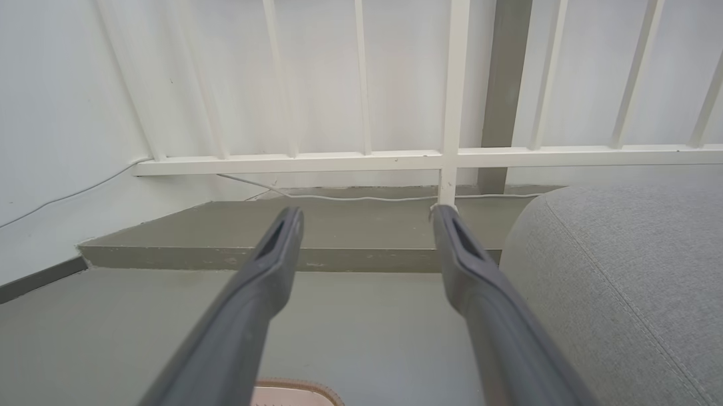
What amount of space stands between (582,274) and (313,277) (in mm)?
589

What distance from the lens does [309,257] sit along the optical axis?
811mm

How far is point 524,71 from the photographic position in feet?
2.846

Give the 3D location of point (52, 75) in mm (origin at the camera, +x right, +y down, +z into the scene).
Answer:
(-717, -294, 703)

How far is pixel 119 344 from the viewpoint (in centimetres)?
67.7

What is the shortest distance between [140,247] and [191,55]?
1.689ft

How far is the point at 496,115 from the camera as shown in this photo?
3.034 ft

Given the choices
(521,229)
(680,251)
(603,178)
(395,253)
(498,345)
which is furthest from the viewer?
(603,178)

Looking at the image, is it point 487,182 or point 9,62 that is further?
point 487,182

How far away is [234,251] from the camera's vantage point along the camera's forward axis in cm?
82.9

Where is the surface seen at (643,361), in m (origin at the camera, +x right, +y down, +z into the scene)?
(0.233, 0.131, 0.270)

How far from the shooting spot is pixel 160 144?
2.866 ft

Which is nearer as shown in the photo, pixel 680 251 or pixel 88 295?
pixel 680 251

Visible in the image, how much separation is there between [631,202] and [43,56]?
44.78 inches

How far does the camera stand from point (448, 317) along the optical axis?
0.688 m

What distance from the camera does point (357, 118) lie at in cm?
100.0

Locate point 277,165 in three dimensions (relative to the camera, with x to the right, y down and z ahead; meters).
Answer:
(-0.218, -0.099, 0.843)

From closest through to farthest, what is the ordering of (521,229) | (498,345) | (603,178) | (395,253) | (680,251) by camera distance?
(498,345), (680,251), (521,229), (395,253), (603,178)

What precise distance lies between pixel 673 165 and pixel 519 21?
54.9 centimetres

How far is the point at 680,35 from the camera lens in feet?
2.349

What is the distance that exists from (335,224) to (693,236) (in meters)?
0.701

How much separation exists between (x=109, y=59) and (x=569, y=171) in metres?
1.287

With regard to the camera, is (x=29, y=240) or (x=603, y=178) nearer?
(x=29, y=240)
